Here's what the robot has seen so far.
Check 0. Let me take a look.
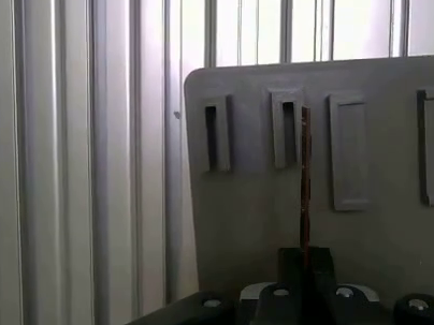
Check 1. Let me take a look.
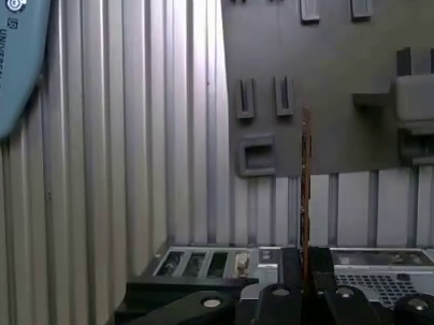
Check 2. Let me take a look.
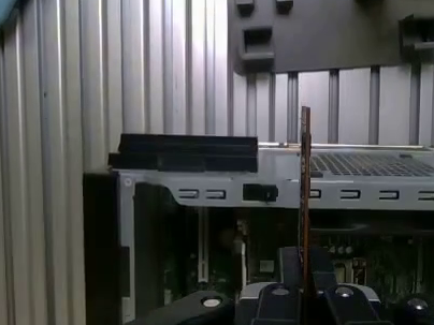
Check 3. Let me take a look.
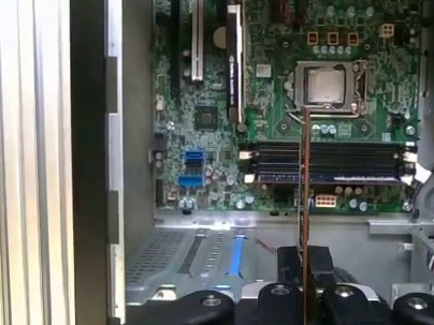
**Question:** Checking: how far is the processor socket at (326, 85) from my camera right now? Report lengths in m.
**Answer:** 0.374 m

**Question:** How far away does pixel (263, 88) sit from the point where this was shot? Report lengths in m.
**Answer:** 0.387 m

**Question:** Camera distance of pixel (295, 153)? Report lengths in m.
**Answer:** 0.387 m

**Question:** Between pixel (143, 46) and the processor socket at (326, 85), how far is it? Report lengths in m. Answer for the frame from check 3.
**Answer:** 0.166 m

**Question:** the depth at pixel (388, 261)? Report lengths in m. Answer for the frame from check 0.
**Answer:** 0.218 m

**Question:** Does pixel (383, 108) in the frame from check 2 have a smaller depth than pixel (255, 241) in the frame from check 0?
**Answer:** no

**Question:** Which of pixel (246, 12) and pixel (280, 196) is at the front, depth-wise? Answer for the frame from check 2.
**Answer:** pixel (280, 196)

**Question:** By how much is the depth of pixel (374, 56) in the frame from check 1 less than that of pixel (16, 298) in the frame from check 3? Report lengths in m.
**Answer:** 0.080 m

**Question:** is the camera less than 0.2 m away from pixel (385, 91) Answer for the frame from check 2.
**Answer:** no

